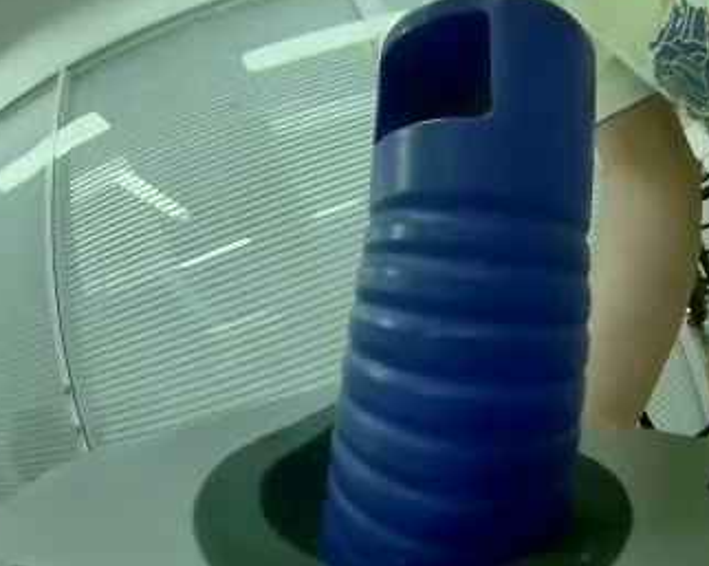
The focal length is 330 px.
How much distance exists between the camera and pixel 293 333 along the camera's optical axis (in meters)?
0.884

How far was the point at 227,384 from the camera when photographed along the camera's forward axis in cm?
88.1

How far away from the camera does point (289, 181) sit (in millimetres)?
920

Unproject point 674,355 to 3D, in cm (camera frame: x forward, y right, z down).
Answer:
(81.8, 103.0, 29.1)

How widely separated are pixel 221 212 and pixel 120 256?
362mm

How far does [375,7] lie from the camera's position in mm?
962

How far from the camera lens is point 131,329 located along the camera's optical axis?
911 millimetres

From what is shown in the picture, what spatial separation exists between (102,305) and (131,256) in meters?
0.177

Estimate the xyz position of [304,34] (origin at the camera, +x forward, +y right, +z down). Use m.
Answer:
(0.969, -0.198, -0.866)

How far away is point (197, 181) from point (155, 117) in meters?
0.325

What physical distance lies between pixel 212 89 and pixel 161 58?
0.310 metres

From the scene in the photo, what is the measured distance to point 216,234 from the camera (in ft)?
3.018

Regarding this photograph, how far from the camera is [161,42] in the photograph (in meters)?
1.003

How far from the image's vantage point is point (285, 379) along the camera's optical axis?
0.873 m
